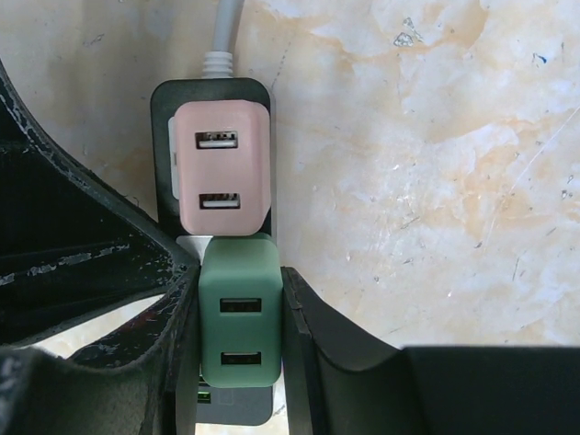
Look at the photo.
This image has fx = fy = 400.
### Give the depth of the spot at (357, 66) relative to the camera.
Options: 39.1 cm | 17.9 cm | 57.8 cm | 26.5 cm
17.9 cm

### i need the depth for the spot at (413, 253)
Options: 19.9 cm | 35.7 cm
19.9 cm

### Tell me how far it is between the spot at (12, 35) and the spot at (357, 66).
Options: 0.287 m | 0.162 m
0.162 m

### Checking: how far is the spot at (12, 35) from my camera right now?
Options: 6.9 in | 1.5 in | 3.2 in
6.9 in

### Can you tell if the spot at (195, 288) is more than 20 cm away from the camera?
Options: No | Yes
No

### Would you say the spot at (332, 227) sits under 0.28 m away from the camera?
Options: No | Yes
Yes

